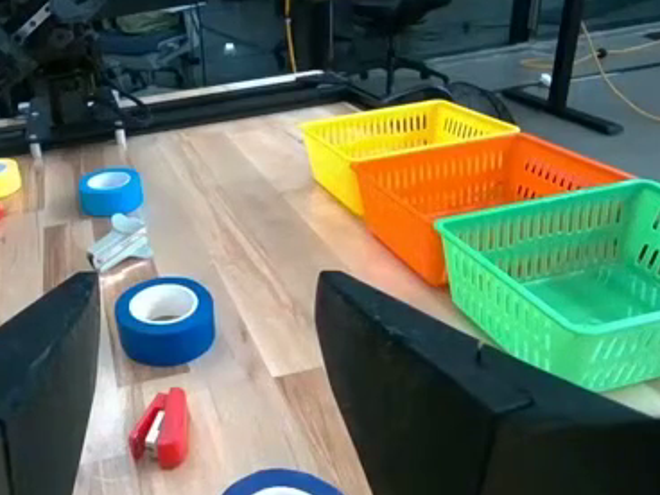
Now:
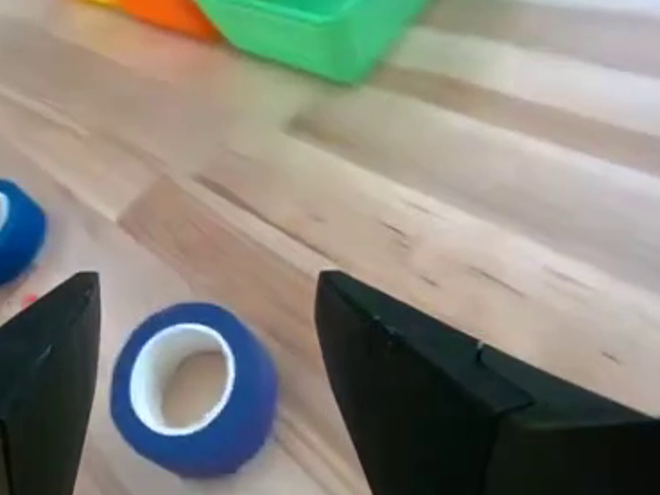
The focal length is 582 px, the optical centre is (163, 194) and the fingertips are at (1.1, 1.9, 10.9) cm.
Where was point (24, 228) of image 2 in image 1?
[195, 334]
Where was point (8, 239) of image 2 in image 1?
[178, 333]
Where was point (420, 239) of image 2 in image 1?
out of view
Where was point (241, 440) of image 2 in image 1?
out of view
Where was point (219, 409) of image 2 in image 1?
out of view
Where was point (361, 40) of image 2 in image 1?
[592, 365]
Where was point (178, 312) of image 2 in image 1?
[299, 478]
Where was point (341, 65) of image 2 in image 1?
[564, 371]
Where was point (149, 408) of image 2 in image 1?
out of view
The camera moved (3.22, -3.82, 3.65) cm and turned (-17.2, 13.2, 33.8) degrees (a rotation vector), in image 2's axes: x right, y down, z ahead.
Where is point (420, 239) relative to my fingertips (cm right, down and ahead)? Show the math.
Same point in image 1: out of view, so can't triangulate
Depth by eye ≈ 23.5 cm
Right of the camera = (x - centre x) × depth / focal length = (420 - 163) × 23.5 / 582 = 10.4 cm
Down from the camera = (y - centre y) × depth / focal length = (239 - 194) × 23.5 / 582 = 1.8 cm
From the fingertips = (right, down, depth) - fingertips = (10.4, 1.8, 23.5) - (1.1, 1.9, 10.9) = (9.3, -0.1, 12.6) cm
If I closed now, would that point be between the fingertips? no
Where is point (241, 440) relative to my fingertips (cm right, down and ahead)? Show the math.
Same point in image 1: out of view, so can't triangulate
Depth by eye ≈ 20.4 cm
Right of the camera = (x - centre x) × depth / focal length = (241 - 163) × 20.4 / 582 = 2.7 cm
Down from the camera = (y - centre y) × depth / focal length = (440 - 194) × 20.4 / 582 = 8.6 cm
From the fingertips = (right, down, depth) - fingertips = (2.7, 8.6, 20.4) - (1.1, 1.9, 10.9) = (1.6, 6.7, 9.5) cm
If I closed now, would that point be between the fingertips? no
